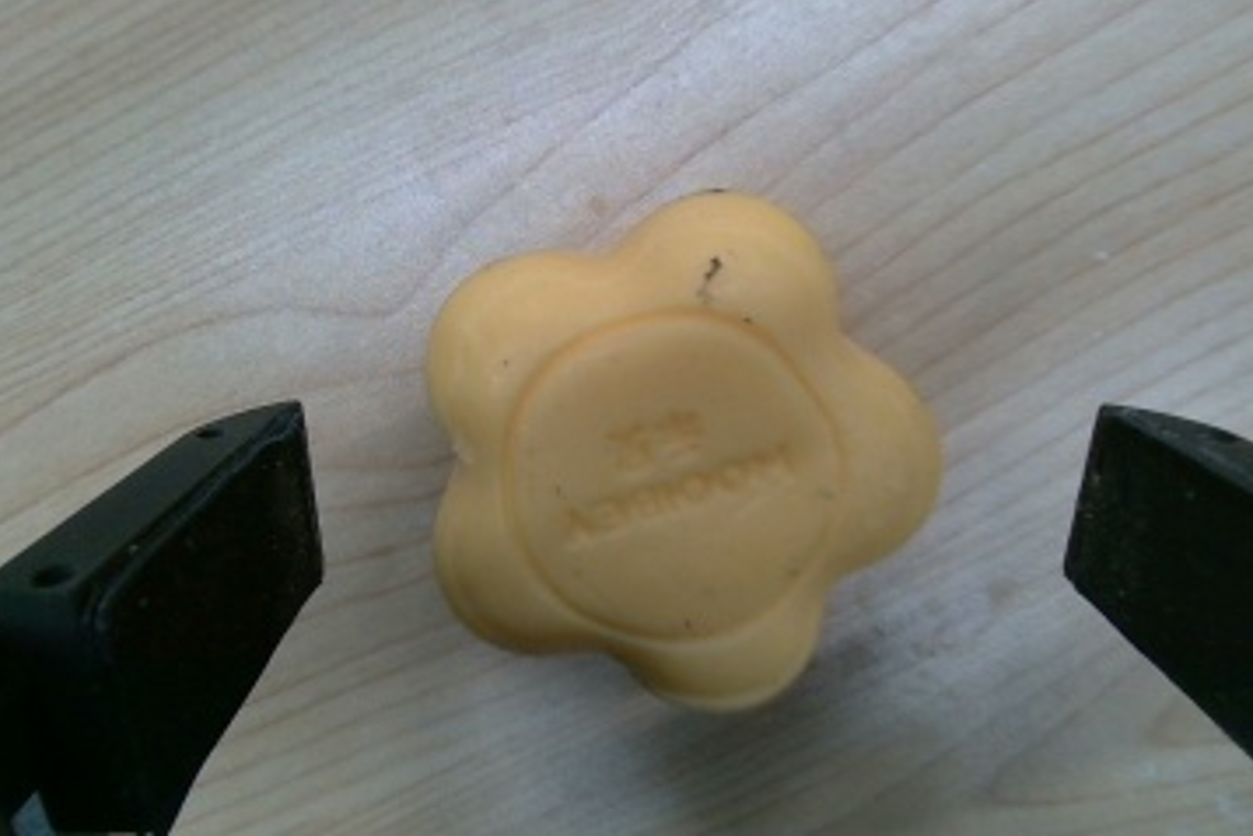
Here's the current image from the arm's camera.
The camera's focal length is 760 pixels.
1. How far is the yellow soap at <698, 449> from me, looking through this camera, in millimeters?
87 mm
2. Edge to edge, how wide is the yellow soap at <698, 449>, in millimeters?
58 mm
